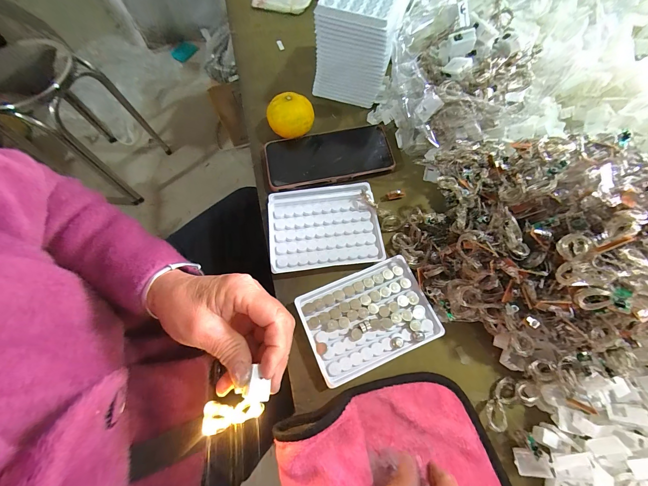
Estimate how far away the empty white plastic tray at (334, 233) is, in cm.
34.6
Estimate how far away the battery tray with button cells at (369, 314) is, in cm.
29.3
